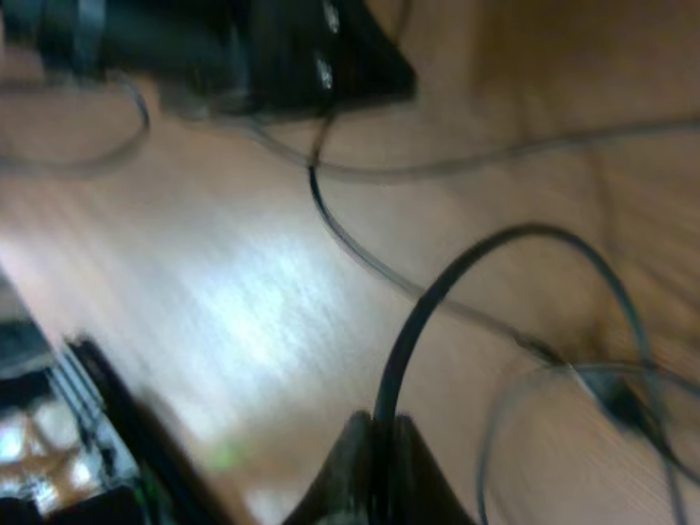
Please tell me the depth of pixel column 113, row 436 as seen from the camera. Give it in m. It's 0.424 m away.
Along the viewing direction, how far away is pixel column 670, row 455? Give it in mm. About 184 mm from the camera.
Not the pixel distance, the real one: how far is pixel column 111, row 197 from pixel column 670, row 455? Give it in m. Looks like 0.480 m.
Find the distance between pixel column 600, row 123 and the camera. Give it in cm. 19.6 cm.
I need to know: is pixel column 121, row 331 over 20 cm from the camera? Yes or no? yes
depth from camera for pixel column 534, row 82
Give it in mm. Estimated at 213 mm.
